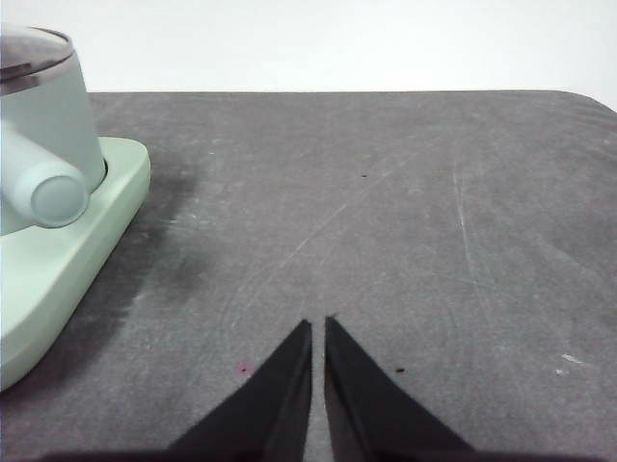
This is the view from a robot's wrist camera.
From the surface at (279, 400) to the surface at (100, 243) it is 24.1 cm.
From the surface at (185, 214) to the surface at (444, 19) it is 50.3 cm.
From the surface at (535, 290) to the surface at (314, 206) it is 19.3 cm.
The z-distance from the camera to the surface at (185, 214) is 38.7 cm.
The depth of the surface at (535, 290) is 31.0 cm.
